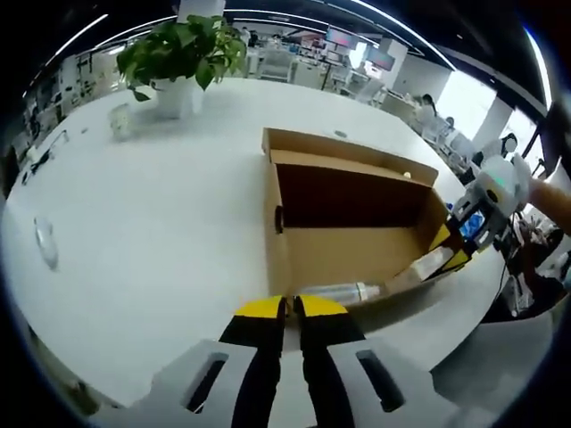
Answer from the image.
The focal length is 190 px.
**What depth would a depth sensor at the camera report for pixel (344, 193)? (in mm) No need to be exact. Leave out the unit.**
252

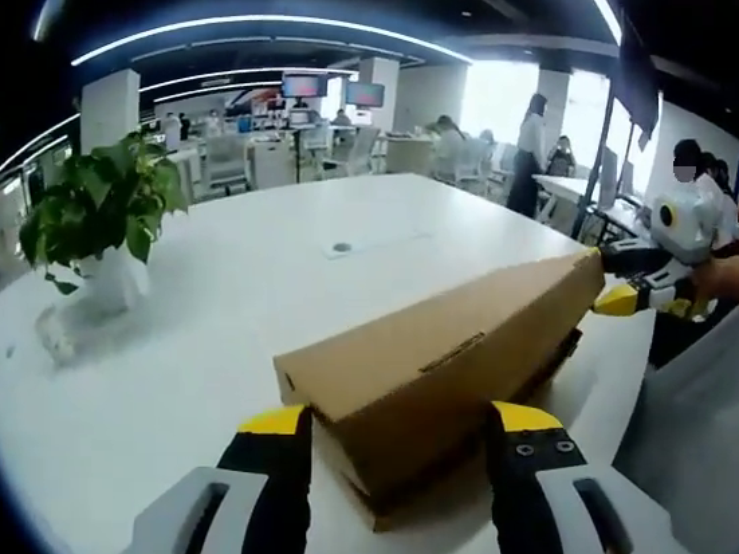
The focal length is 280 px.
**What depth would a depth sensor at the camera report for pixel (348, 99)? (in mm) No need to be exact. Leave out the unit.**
3220

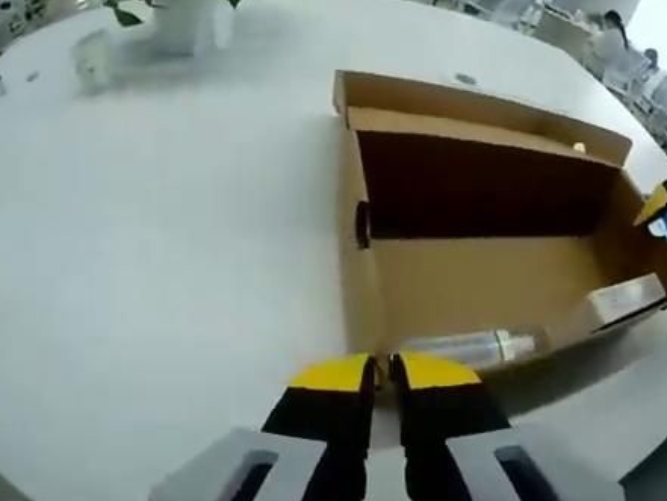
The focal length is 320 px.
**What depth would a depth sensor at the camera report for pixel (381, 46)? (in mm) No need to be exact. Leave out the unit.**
496

